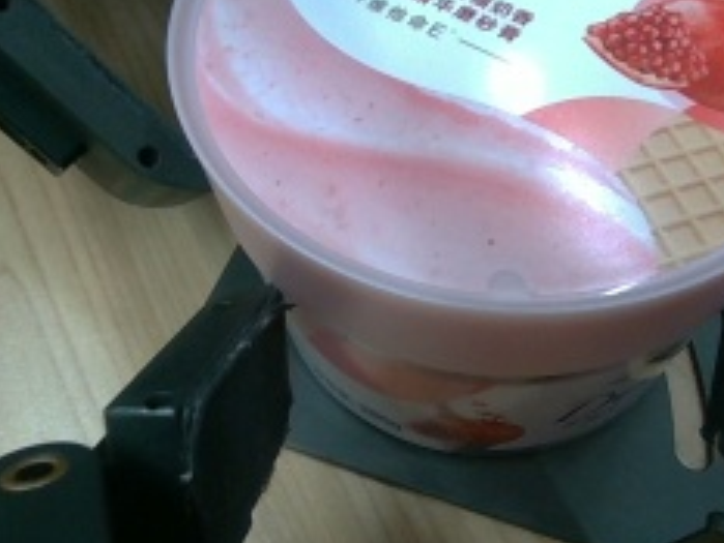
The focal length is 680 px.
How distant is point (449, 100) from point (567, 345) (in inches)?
1.42

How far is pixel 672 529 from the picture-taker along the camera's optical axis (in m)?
0.127

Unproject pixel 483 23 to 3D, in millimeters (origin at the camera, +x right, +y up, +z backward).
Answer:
(17, 35, -96)

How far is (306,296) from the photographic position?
0.269 ft

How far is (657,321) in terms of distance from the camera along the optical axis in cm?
8.2

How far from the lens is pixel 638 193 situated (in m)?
0.083

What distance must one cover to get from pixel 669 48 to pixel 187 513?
0.085 meters

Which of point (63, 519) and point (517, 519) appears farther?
point (517, 519)

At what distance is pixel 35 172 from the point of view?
17.9cm

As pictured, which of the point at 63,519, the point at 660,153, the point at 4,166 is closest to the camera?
the point at 63,519

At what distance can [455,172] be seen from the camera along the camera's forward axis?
0.087m

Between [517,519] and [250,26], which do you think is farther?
[517,519]

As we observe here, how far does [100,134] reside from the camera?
0.103 metres

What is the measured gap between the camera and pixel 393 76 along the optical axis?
0.307 ft

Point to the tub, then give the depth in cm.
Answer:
(508, 147), 8.7 cm

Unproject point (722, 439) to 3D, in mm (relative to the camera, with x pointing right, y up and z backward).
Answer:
(49, -23, -85)

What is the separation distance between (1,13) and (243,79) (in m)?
0.036

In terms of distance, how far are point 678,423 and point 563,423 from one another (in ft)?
0.133
